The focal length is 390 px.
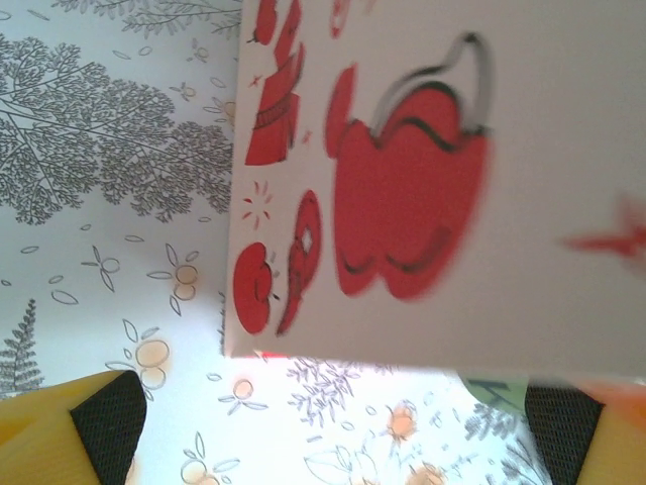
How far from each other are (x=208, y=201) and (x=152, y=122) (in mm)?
48

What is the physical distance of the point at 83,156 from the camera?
0.18 m

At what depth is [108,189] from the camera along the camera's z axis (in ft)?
0.58

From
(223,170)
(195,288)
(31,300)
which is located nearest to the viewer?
(31,300)

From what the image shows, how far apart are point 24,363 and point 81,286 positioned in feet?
0.11

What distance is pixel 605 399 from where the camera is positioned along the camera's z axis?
7.2 cm

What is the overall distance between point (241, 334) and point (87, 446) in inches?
4.17

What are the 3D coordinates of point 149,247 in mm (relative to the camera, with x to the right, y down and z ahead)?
(-81, 2, 179)

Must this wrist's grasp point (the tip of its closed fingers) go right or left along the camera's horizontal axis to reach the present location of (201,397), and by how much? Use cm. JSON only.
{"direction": "left", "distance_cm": 5.7}

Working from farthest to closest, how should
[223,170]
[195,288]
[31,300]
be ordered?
[223,170]
[195,288]
[31,300]

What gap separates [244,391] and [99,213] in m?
0.10

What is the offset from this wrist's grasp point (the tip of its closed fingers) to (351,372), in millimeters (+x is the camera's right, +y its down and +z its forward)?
(11, 34, 113)

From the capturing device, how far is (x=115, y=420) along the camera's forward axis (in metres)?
0.08

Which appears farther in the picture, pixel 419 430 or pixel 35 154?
pixel 419 430

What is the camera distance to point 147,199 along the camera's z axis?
184 mm

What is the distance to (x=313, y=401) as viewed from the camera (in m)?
0.19

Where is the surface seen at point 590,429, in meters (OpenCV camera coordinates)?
(0.049, 0.034, 0.071)

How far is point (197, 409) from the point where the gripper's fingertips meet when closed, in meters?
0.10

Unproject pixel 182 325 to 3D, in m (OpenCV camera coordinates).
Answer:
(-0.065, 0.037, 0.176)

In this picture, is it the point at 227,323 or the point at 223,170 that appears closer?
the point at 227,323

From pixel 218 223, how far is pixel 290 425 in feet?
0.34

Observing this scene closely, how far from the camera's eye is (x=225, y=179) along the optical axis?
8.09 inches

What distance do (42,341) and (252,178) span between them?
10.9 cm

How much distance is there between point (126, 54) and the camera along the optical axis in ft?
0.66

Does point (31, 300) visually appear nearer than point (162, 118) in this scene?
Yes

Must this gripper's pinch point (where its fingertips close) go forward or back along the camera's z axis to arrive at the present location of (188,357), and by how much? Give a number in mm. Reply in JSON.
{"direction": "forward", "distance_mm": 79}

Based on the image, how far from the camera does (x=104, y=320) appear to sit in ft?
0.53
